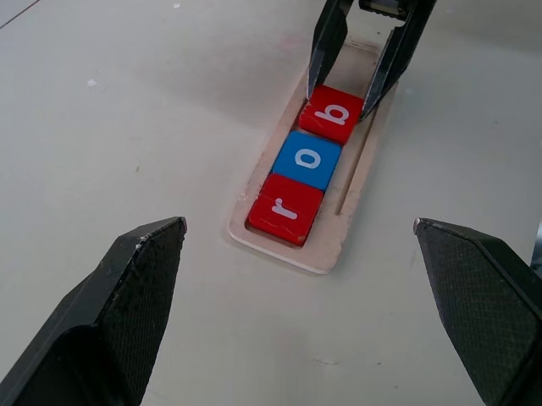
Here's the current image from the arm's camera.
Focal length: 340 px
What's the distance from my viewpoint to the spot at pixel (302, 102)? [millimeters] A rough figure will do. Digits only. 209
distance camera the spot at pixel (270, 333)
[millimeters] A rough figure will do. Digits only. 154
Distance of the spot at pixel (237, 178) from the lens? [millimeters] A rough figure will do. Digits only. 190
Estimate the distance between the camera and the spot at pixel (317, 90). [millimeters] A rough figure will do. Digits only. 203
